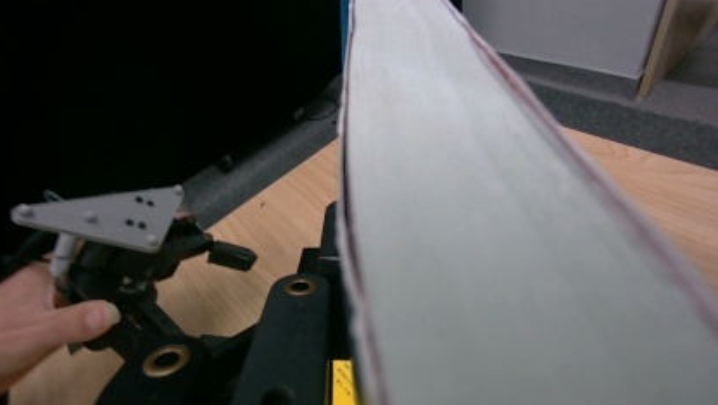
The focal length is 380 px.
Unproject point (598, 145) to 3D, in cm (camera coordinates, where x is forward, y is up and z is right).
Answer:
(39.0, 5.9, 24.9)

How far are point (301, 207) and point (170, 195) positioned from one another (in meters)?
0.179

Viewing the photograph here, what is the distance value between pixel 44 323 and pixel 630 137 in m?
1.431

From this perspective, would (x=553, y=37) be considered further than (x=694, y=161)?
Yes

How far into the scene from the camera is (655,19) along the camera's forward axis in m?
1.124

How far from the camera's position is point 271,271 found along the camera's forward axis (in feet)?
1.228

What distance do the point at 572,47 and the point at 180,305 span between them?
1.508m

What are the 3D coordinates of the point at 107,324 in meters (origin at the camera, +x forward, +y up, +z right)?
(0.214, -0.071, -0.145)

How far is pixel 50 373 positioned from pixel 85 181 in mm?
1013

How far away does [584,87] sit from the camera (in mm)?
1390

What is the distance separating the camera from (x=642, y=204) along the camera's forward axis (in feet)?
1.076

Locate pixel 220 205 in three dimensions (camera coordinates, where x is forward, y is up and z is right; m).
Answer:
(1.414, -0.013, -0.526)

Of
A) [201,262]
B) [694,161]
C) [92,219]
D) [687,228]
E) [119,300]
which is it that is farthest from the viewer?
[694,161]

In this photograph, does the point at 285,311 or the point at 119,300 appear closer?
the point at 285,311

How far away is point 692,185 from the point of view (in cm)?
32.9

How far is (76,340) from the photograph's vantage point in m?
0.213

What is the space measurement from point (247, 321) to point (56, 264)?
0.512ft

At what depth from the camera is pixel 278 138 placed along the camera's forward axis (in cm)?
164.6

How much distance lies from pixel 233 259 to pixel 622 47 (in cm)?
143.8

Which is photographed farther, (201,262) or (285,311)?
(201,262)

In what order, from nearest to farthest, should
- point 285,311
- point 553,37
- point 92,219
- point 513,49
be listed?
point 285,311, point 92,219, point 553,37, point 513,49

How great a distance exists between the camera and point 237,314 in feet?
1.141

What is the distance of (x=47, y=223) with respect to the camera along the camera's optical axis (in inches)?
8.02
